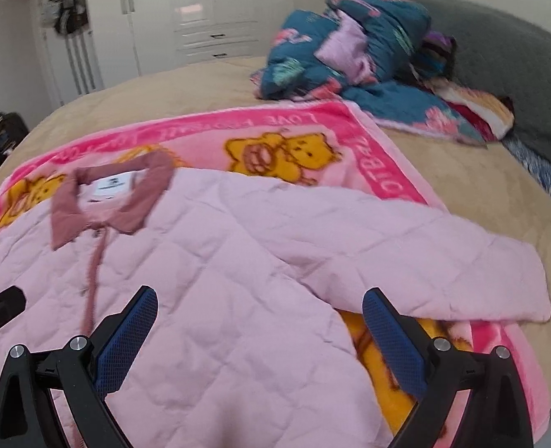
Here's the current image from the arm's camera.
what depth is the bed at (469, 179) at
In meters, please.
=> The camera is 0.429 meters from the bed at (469, 179).
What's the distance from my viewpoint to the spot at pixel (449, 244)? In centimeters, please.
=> Estimated at 25.3 centimeters.
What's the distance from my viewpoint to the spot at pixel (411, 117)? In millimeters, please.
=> Depth: 586 millimeters.
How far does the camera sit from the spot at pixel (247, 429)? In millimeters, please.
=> About 136 millimeters.
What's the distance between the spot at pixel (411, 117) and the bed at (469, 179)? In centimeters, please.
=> I'd say 25.7 centimeters.
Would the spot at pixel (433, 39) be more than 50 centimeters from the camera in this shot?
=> yes
